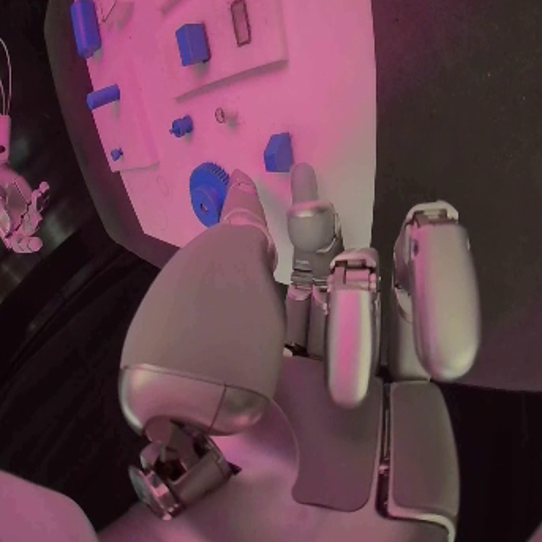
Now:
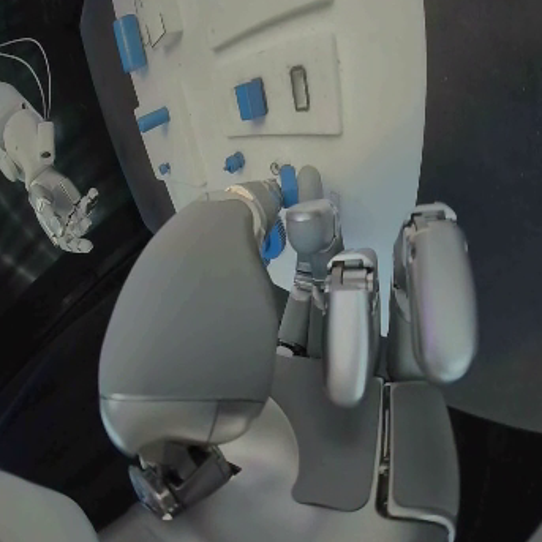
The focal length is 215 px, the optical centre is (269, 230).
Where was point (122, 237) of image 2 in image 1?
[88, 254]
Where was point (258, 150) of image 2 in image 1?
[204, 104]
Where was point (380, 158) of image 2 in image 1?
[330, 79]
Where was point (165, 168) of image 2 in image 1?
[117, 153]
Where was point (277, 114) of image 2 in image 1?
[220, 56]
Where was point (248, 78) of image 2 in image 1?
[191, 23]
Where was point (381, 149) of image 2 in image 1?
[330, 68]
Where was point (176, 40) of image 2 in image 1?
[128, 13]
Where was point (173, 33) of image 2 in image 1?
[124, 5]
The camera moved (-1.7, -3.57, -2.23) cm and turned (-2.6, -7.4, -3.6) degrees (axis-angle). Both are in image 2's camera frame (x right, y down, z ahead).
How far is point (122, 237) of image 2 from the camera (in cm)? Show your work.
Match in image 1: (88, 254)
Lens distortion: too large to triangulate
Estimated depth: about 111.6 cm
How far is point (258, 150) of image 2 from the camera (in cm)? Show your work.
Match in image 1: (204, 104)
Lens distortion: too large to triangulate
Estimated depth: about 18.9 cm
